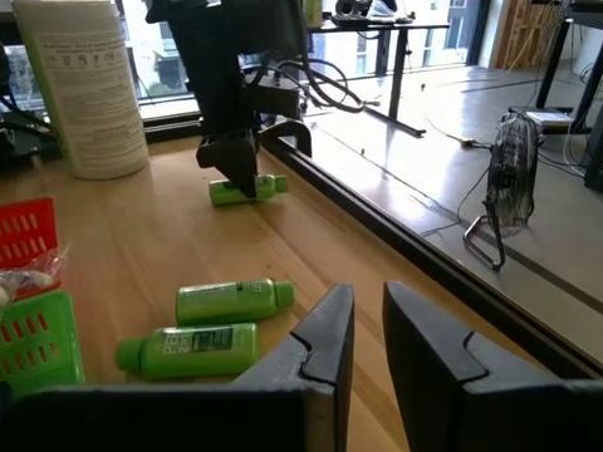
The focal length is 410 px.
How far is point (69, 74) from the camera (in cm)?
47.2
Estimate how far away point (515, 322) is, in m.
0.34
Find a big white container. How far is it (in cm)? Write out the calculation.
Pixel: (83, 82)
Endpoints: (43, 96), (129, 68)
Apparent span = √((129 - 43)² + (96 - 68)²) = 90 px
Actual span ≈ 10.5 cm
Depth = focal length × actual span / apparent span = 410 × 10.5 / 90 = 47.8 cm
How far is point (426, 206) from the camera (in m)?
2.23
